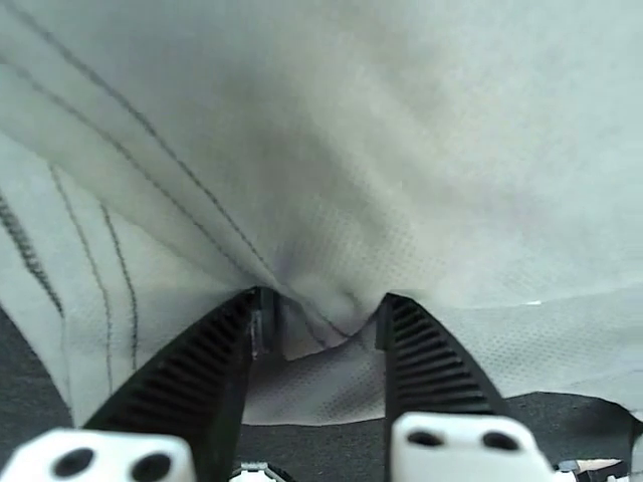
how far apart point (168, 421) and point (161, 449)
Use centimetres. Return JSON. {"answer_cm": 1.3}
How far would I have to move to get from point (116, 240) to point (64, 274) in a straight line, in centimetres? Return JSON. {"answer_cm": 2.0}
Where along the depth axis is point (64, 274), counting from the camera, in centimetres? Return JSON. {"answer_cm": 14.2}
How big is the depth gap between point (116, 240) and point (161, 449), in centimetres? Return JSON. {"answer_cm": 5.7}
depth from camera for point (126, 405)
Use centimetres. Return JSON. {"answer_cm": 9.7}
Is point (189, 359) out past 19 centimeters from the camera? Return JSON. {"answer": false}
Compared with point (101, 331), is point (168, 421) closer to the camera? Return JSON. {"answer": true}
